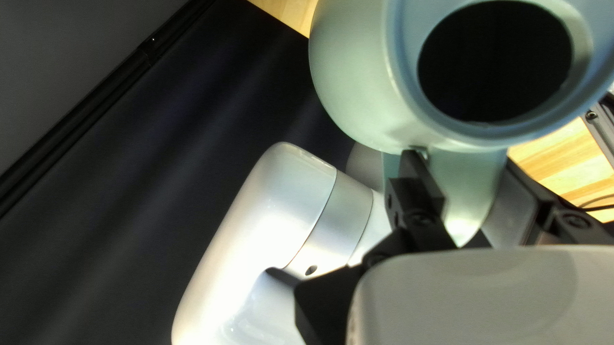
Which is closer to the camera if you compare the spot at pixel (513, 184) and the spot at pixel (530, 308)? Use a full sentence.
Between the spot at pixel (513, 184) and the spot at pixel (530, 308), the one that comes first in depth is the spot at pixel (530, 308).
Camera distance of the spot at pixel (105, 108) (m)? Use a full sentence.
From the viewpoint of this photo, the spot at pixel (105, 108) is 0.568 meters away.
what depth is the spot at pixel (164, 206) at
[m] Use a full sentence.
The spot at pixel (164, 206) lies at roughly 0.550 meters from the camera.
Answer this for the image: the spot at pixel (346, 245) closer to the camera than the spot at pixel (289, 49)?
Yes
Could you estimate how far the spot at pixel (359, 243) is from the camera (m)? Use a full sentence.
The spot at pixel (359, 243) is at a depth of 0.264 meters.
